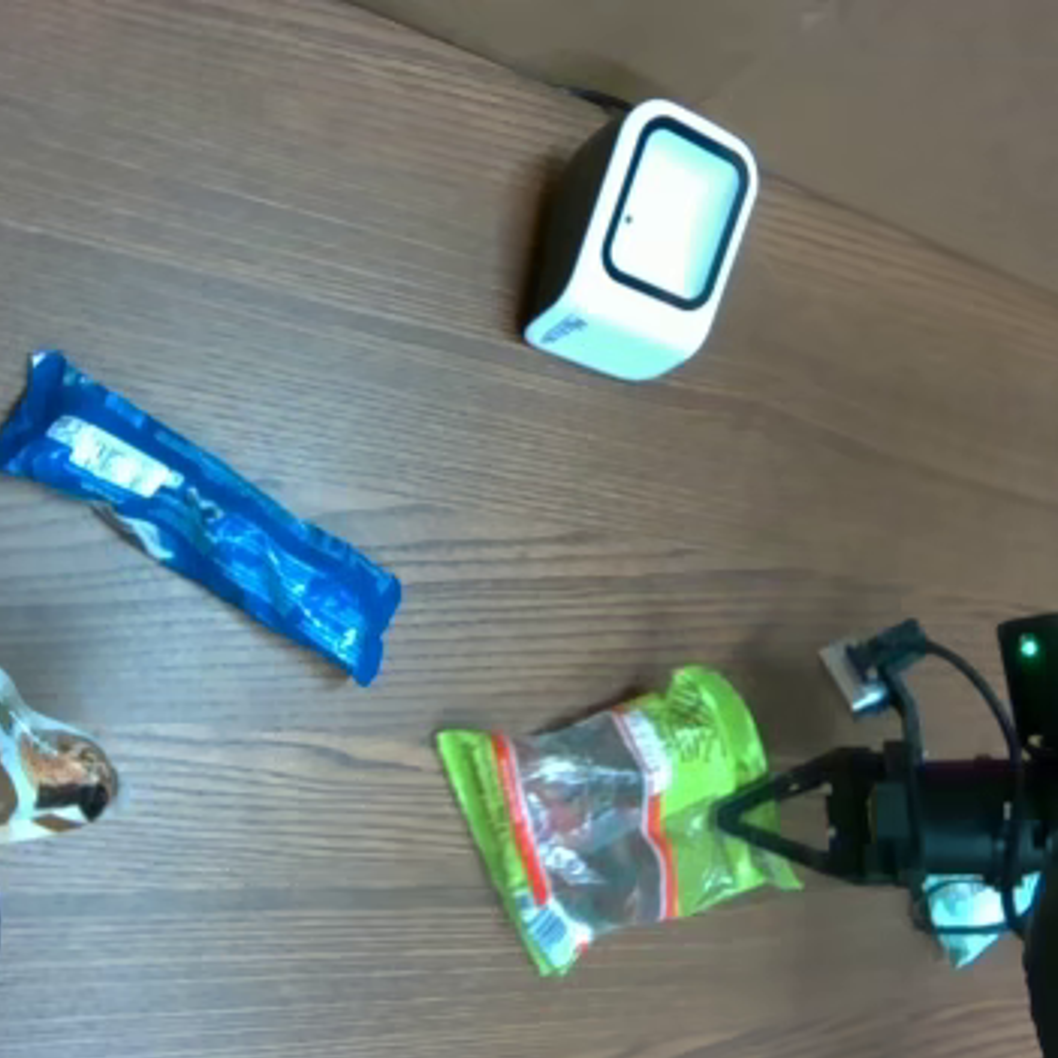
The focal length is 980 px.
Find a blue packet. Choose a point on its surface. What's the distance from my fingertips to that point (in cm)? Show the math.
Where the fingertips would meet: at (486, 890), depth ≈ 9.5 cm
Blue packet: at (79, 441), depth ≈ 40.1 cm
Forward = object depth − fingertip depth = 40.1 − 9.5 = 30.6 cm
Right of the fingertips ≈ -17.0 cm
Down from the fingertips ≈ -7.6 cm
Distance = √(forward² + right² + down²) = √(30.6² + (-17.0)² + (-7.6)²) = 35.8 cm
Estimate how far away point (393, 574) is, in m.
0.485
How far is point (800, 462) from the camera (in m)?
0.642
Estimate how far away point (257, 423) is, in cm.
47.0
